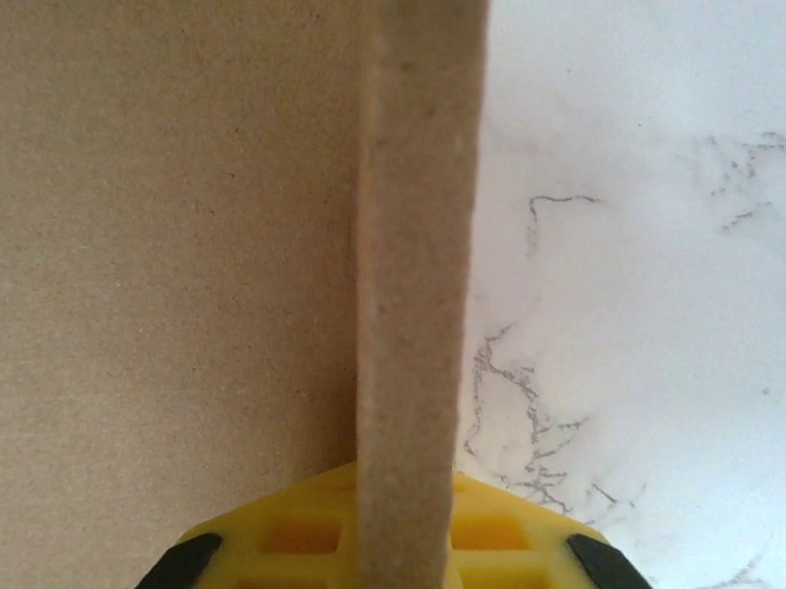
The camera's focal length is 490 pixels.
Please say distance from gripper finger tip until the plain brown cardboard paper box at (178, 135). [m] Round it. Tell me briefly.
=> Close to 0.07 metres.
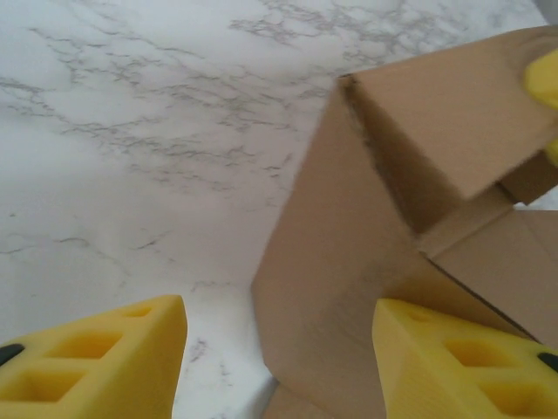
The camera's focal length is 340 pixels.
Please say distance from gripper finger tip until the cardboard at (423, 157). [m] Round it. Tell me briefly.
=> Close to 0.06 metres.
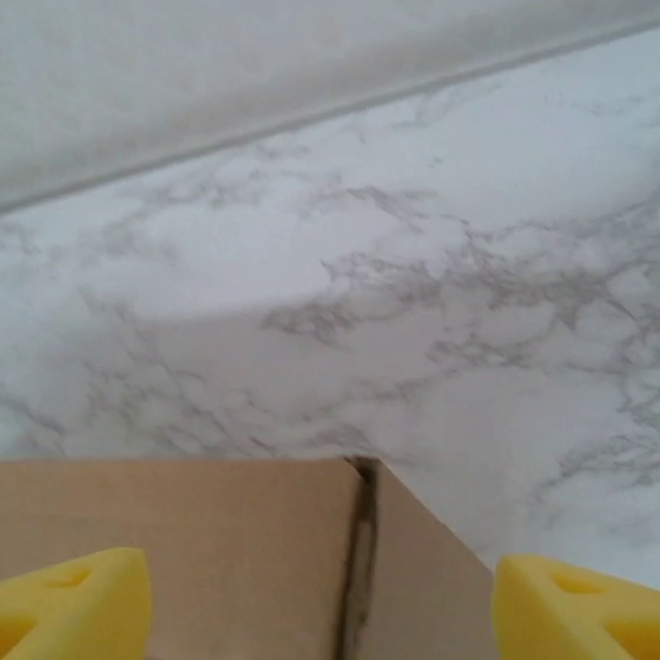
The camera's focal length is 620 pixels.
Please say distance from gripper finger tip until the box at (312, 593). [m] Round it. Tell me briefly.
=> Close to 0.04 metres.
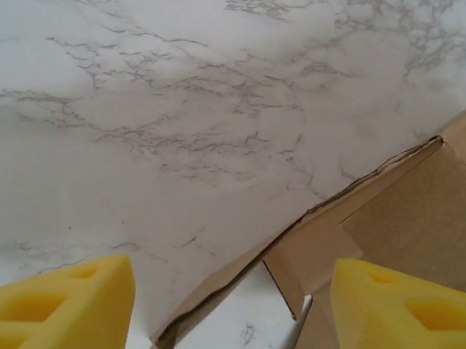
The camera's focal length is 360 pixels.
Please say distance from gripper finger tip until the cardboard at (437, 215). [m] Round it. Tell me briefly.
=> Close to 0.08 metres.
